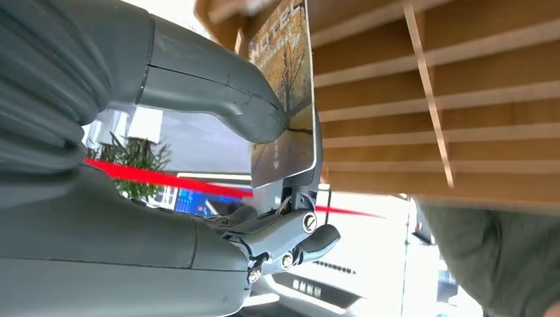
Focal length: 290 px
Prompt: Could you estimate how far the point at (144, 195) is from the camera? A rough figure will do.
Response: ~2659mm.

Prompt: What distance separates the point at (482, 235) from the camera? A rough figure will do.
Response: ~637mm.

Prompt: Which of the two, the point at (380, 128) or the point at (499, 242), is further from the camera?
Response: The point at (499, 242).

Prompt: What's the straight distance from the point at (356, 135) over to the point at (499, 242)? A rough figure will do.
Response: ~637mm.

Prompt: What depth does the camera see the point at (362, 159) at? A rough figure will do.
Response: ~218mm.

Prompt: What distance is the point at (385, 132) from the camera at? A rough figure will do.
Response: ~193mm.

